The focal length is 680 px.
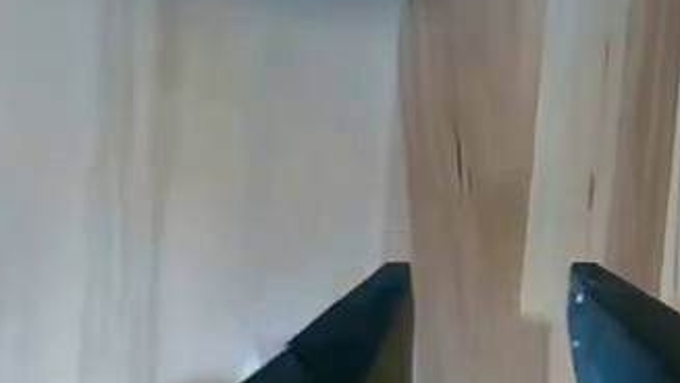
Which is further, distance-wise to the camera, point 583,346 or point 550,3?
point 550,3

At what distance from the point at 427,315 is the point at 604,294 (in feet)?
0.39

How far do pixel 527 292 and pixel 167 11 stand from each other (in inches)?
5.38

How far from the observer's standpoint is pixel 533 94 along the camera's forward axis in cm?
19.8

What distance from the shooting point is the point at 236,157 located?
0.21 m

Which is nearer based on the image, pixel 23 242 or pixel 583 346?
pixel 583 346

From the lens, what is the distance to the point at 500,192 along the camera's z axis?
201 millimetres

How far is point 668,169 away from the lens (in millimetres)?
196

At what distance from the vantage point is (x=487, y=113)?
20.0cm

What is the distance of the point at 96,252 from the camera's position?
8.36 inches

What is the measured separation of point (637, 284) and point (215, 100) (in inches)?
5.52

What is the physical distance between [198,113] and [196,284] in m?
0.05

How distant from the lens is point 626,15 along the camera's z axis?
19.4 cm

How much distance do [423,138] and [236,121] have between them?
0.183 ft

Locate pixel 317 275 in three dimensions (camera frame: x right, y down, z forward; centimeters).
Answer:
(-0.6, 2.5, 20.7)

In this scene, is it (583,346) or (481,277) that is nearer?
(583,346)

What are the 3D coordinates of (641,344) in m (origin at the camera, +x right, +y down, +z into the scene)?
(0.035, 0.018, 0.073)

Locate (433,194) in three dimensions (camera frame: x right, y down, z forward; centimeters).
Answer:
(2.9, 0.1, 20.3)

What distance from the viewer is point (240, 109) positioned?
206mm

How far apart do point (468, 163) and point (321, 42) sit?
0.06 meters

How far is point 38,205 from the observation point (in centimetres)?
21.3
